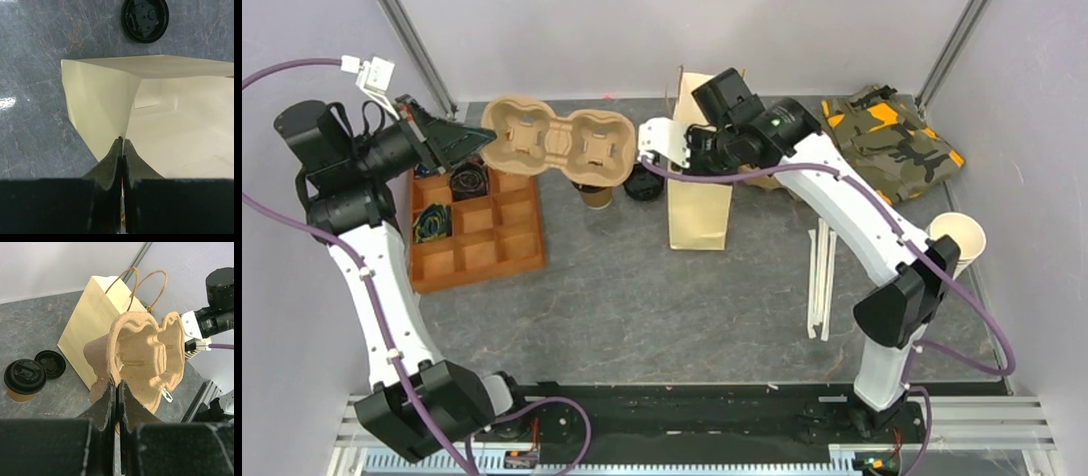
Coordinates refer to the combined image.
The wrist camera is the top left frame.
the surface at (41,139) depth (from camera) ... 370 millimeters
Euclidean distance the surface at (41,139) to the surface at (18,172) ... 78 millimeters
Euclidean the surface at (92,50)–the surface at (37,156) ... 227 millimeters
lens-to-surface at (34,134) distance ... 363 millimeters
